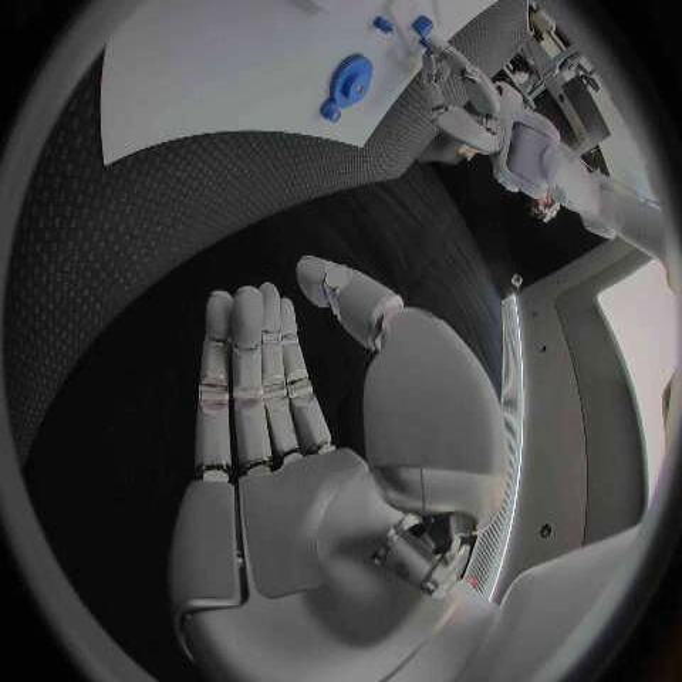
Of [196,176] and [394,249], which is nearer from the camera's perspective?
[196,176]

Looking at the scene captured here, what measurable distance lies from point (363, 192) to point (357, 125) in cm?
98.4

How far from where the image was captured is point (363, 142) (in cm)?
29.2

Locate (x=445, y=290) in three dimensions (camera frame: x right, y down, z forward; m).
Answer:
(0.877, -0.318, 1.372)

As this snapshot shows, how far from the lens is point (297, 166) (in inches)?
9.48

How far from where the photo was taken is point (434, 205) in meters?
1.59

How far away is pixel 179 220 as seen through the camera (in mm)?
151

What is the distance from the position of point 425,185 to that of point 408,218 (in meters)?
0.71

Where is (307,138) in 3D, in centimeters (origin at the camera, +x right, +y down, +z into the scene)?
(-3.8, -21.8, 20.3)

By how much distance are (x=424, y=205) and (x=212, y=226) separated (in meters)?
1.82

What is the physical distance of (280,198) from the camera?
0.28 metres

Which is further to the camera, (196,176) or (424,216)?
(424,216)

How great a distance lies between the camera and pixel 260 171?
195 mm

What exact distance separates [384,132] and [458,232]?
6.732ft

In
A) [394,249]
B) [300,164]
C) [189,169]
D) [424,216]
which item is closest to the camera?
[189,169]

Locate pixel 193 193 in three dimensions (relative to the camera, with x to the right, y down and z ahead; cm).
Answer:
(-14.6, -12.1, 14.3)

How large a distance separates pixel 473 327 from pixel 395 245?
3.684 ft

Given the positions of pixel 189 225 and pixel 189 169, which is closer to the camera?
pixel 189 169

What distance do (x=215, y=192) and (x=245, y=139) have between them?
0.06 meters

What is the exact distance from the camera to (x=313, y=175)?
28.7 centimetres

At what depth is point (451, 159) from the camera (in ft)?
3.53

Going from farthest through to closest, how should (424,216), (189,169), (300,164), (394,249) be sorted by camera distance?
(424,216)
(394,249)
(300,164)
(189,169)

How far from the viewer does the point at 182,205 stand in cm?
14.1
